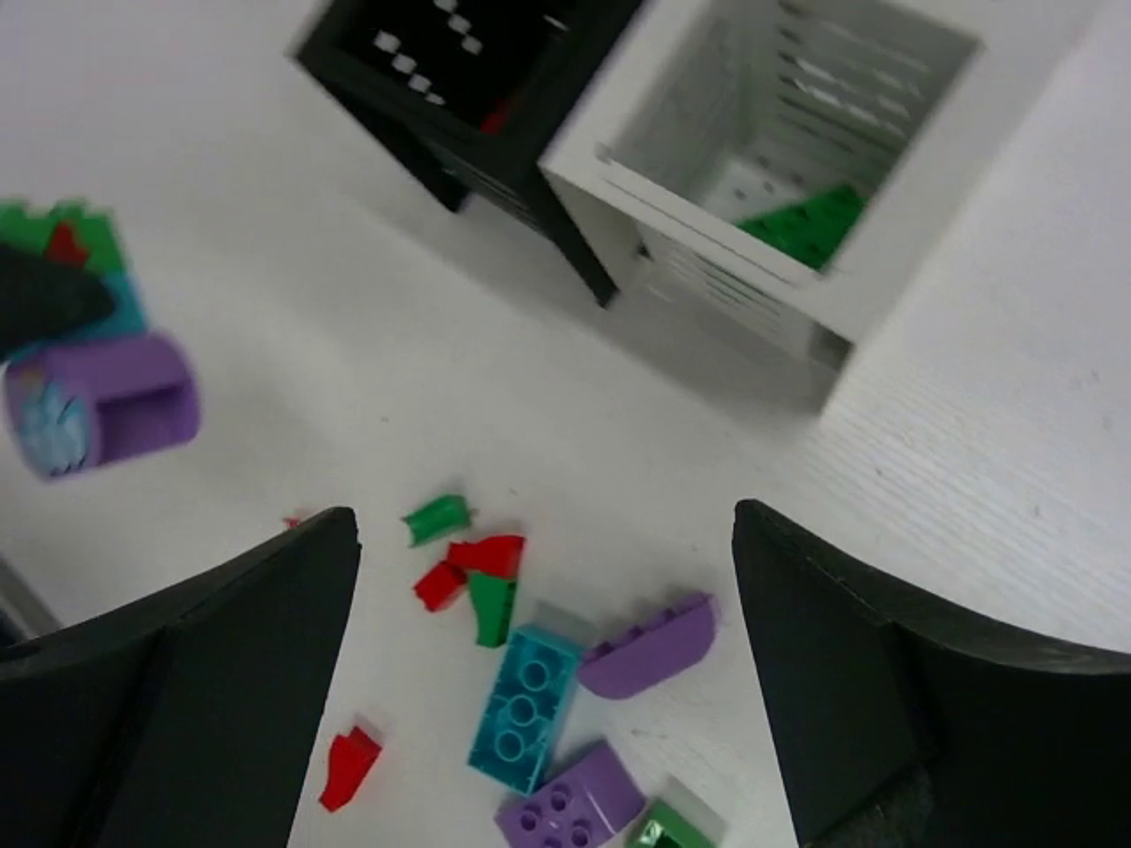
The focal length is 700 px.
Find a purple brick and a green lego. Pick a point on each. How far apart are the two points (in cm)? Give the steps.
Purple brick: at (661, 645), depth ≈ 27.9 cm
Green lego: at (492, 592), depth ≈ 31.9 cm
Difference in the image plane ≈ 7.3 cm
Depth difference = 31.9 - 27.9 = 4.0 cm
Total distance = √(difference in the image plane² + depth difference²) = √(7.3² + 4.0²) = 8.3 cm
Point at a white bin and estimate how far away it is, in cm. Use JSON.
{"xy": [732, 110], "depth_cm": 27.0}
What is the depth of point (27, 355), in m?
0.21
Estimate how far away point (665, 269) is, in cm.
29.7
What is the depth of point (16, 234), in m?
0.20
